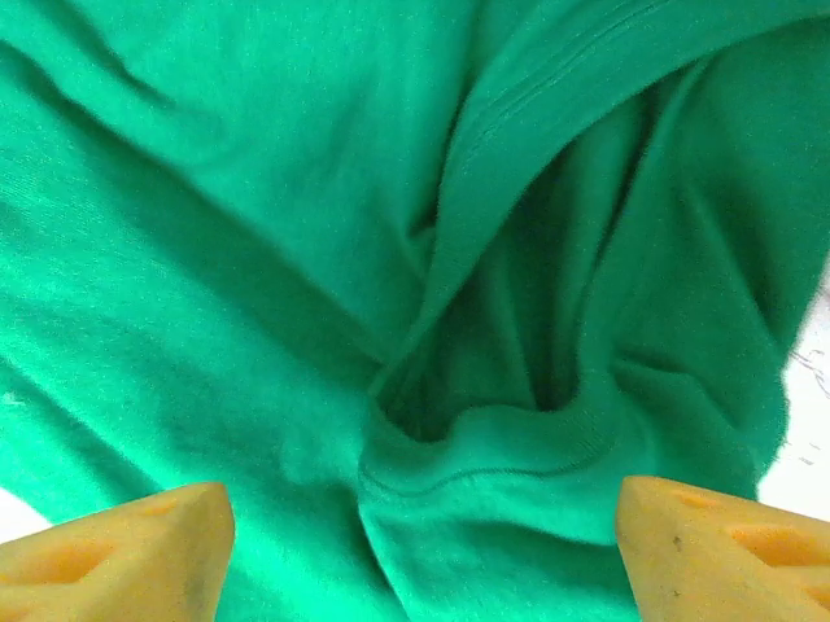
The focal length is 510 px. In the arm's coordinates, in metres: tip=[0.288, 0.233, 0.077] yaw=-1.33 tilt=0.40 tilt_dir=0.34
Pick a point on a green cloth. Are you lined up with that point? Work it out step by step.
Green cloth: at (416, 272)
Going straight down, the gripper lands at: (428, 450)
Offset right in the picture ≈ -0.003 m
Offset up in the picture ≈ 0.044 m
Picture right, in the arm's axes = (cos(yaw), sin(yaw)) = (cos(-1.33), sin(-1.33)) = (0.238, -0.971)
Picture up, in the arm's axes = (-sin(yaw), cos(yaw)) = (0.971, 0.238)
Move = offset right * picture right + offset up * picture up = -0.003 * (0.238, -0.971) + 0.044 * (0.971, 0.238) = (0.042, 0.013) m
Goal = tip + move = (0.288, 0.233) + (0.042, 0.013) = (0.330, 0.246) m
Length of the move = sqrt(0.042^2 + 0.013^2) = 0.044 m
Lined up (within 0.02 m)? 0.044 >= 0.02, so no
